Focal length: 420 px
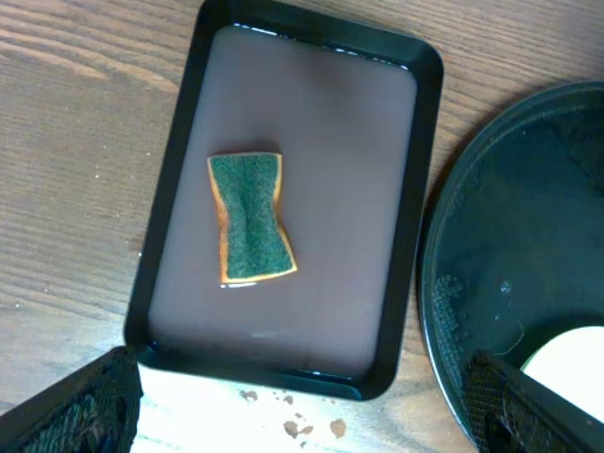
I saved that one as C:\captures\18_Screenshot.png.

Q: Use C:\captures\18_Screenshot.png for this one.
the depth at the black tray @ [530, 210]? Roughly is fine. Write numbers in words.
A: three hundred fifty-one millimetres
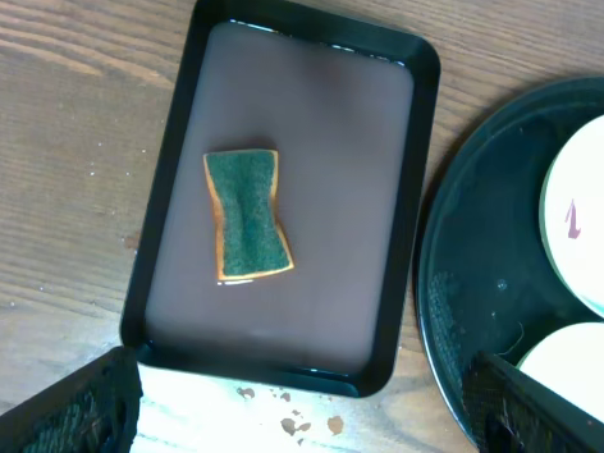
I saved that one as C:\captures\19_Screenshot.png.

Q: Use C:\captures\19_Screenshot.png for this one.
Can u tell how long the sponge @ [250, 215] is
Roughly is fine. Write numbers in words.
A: ninety-three millimetres
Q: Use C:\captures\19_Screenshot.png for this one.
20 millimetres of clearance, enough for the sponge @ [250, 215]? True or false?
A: false
